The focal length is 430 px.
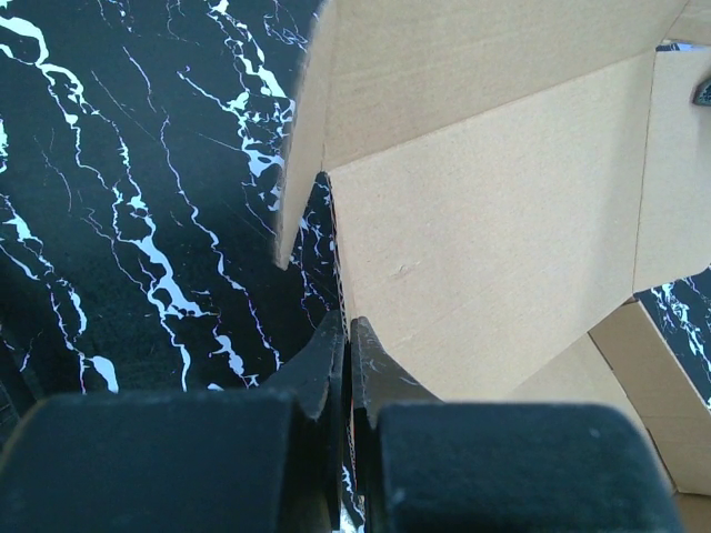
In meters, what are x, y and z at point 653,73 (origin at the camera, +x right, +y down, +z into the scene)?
(0.175, -0.116, 0.253)

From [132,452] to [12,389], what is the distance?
0.879 ft

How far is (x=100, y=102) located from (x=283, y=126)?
125mm

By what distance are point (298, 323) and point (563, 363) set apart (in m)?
0.226

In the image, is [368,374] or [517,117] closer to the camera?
[368,374]

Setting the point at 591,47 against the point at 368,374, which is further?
the point at 591,47

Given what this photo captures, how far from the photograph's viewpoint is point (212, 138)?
0.312m

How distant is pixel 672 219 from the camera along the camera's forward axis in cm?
29.0

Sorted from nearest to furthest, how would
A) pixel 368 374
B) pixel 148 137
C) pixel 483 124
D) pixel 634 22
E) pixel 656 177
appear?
pixel 368 374 < pixel 483 124 < pixel 634 22 < pixel 656 177 < pixel 148 137

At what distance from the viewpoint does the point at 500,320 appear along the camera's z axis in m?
0.226

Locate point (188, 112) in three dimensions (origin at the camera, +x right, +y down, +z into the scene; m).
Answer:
(-0.122, -0.114, 0.310)

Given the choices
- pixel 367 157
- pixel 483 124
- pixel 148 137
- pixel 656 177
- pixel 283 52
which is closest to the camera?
pixel 367 157

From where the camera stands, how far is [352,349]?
0.358 feet

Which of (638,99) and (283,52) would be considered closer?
(638,99)

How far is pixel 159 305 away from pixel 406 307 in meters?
0.169

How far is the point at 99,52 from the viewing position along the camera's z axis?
0.297 meters

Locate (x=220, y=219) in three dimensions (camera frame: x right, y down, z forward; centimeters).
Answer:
(-9.5, -3.6, 30.0)

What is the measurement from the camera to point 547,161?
0.718ft

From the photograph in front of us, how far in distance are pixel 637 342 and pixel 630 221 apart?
0.415 ft

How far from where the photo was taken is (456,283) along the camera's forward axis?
0.203 m

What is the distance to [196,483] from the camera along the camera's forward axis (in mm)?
31

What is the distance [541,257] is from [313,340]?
169mm

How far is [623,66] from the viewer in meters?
0.238
